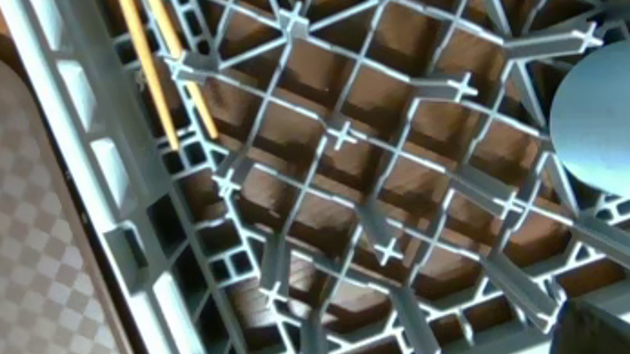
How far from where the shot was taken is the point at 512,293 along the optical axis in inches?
12.53

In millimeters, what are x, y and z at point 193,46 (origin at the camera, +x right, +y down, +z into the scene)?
(-67, -72, 316)

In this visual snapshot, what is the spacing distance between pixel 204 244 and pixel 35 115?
0.126 meters

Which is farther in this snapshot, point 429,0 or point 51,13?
point 429,0

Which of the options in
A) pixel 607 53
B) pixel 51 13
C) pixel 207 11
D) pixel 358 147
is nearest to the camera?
pixel 51 13

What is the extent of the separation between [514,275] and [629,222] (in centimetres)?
7.3

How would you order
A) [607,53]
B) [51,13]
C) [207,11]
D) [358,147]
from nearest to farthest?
[51,13]
[607,53]
[207,11]
[358,147]

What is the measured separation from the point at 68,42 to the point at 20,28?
3.2 cm

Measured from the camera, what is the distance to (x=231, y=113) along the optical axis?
13.04 inches

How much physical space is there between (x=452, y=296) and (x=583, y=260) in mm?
73

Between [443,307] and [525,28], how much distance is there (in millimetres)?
159

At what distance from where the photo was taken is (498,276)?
1.074ft

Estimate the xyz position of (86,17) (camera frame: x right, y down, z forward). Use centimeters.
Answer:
(-12.1, -8.4, 29.5)

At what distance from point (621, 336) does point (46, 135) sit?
32.2 cm

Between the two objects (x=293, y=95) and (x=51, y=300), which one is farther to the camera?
(x=51, y=300)

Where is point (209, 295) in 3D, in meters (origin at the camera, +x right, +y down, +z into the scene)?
(-0.060, 0.066, 0.330)

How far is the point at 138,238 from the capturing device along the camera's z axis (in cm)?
26.5

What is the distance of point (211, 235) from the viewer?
34.0 centimetres

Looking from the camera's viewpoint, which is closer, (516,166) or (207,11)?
(207,11)

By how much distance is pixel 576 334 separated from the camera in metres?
0.096

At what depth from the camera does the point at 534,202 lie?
0.338 meters

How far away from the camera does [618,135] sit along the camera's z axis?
0.253 metres

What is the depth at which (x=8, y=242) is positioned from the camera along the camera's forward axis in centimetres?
34.5
